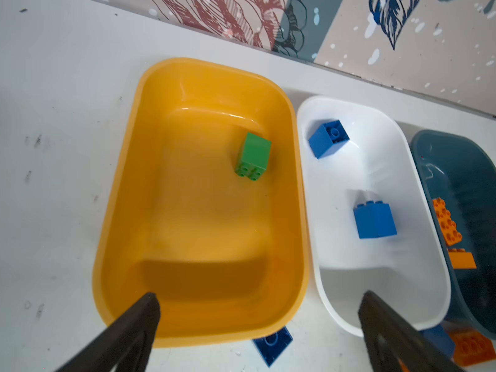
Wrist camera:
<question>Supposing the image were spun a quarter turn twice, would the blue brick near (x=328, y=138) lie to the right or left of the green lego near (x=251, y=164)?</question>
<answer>left</answer>
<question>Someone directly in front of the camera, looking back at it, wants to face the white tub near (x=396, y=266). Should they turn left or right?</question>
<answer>left</answer>
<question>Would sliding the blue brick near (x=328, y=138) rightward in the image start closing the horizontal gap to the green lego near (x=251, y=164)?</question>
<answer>no</answer>
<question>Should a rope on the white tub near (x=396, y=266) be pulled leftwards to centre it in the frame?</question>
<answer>yes</answer>
